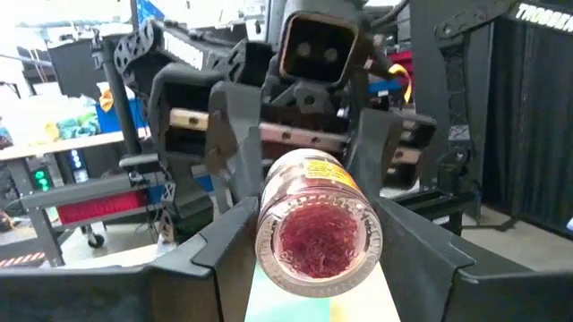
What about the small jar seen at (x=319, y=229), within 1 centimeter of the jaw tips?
No.

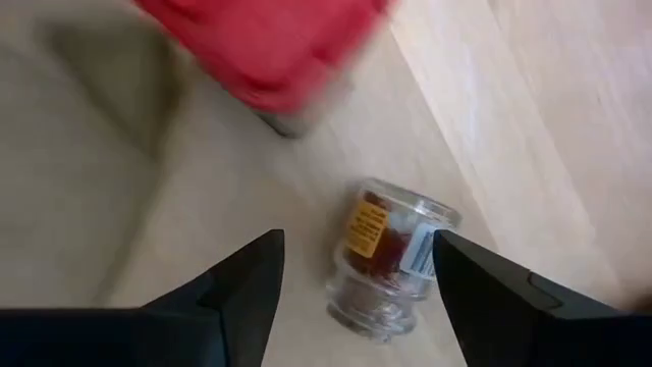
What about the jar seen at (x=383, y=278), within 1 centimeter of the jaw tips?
No.

